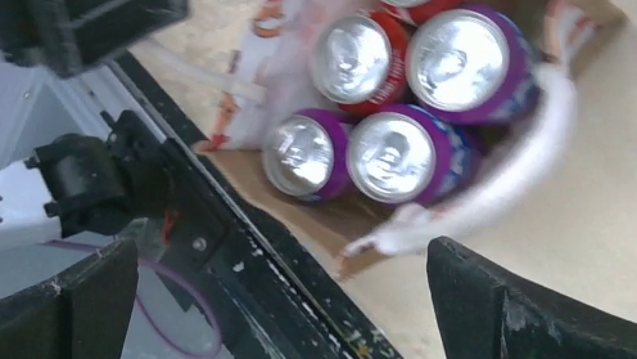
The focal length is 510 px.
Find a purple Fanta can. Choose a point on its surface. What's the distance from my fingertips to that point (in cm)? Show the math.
Where the fingertips would meet: at (282, 247), depth ≈ 15.0 cm
Purple Fanta can: at (305, 148), depth ≈ 33.7 cm
Forward = object depth − fingertip depth = 33.7 − 15.0 = 18.7 cm
Right of the fingertips ≈ 1.4 cm
Down from the fingertips ≈ -4.6 cm
Straight-line distance = √(forward² + right² + down²) = √(18.7² + 1.4² + (-4.6)²) = 19.3 cm
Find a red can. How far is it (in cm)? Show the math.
Pixel: (358, 57)
Edge pixels: (359, 115), (361, 13)
Apparent size = √((361 − 359)² + (115 − 13)²) = 102 px
Real size ≈ 6.1 cm
Distance from the camera = focal length × real size ÷ apparent size = 510 × 6.1 ÷ 102 = 30.5 cm
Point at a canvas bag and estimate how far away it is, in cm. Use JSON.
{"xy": [564, 12], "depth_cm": 22.4}
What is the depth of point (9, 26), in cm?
21.8
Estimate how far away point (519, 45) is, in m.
0.269
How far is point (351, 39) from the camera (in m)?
0.311
